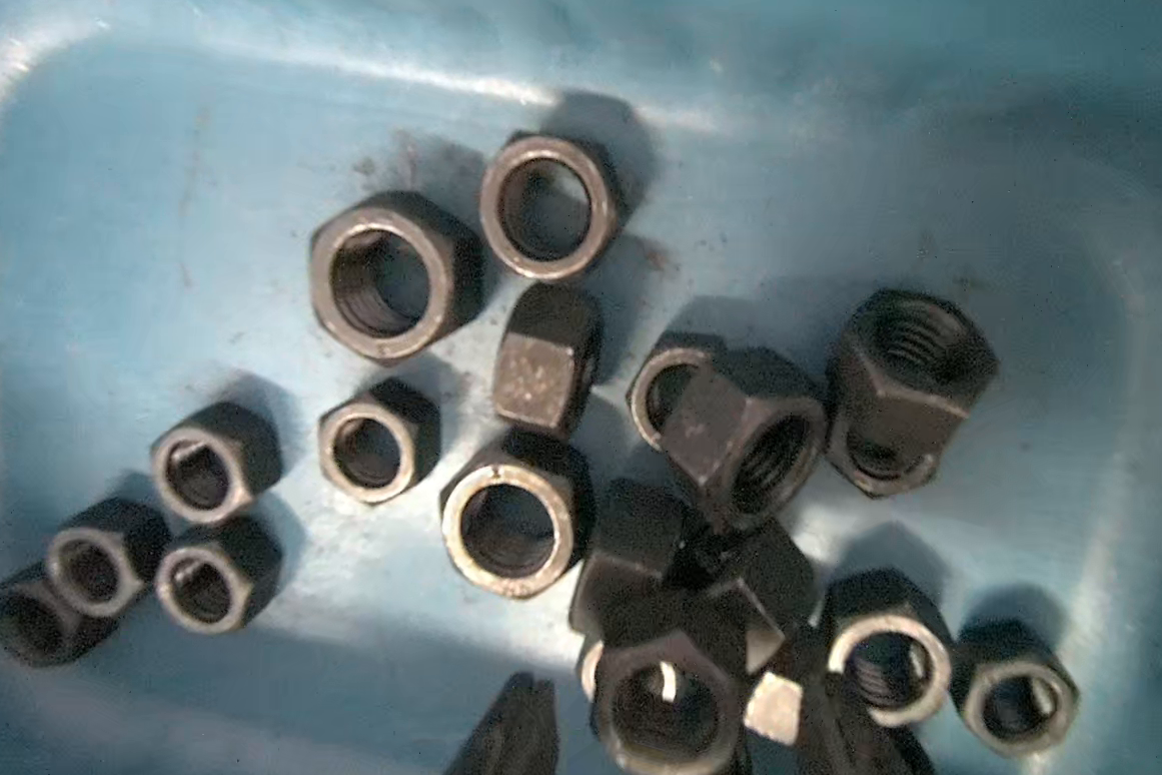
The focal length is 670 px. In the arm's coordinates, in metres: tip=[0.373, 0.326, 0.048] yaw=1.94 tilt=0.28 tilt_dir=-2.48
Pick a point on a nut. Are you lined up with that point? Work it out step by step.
Nut: at (659, 712)
Where the gripper would land: (670, 720)
Offset right in the picture ~ -0.001 m
Offset up in the picture ~ -0.001 m
Picture right, in the arm's axes = (cos(yaw), sin(yaw)) = (cos(1.94), sin(1.94)) = (-0.361, 0.933)
Picture up, in the arm's axes = (-sin(yaw), cos(yaw)) = (-0.933, -0.361)
Move = offset right * picture right + offset up * picture up = -0.001 * (-0.361, 0.933) + (-0.001) * (-0.933, -0.361) = (0.001, -0.001) m
Goal = tip + move = (0.373, 0.326) + (0.001, -0.001) = (0.374, 0.325) m
Length of the move = sqrt(0.001**2 + (-0.001)**2) = 0.001 m
Lined up (within 0.02 m)? 0.001 < 0.02, so yes
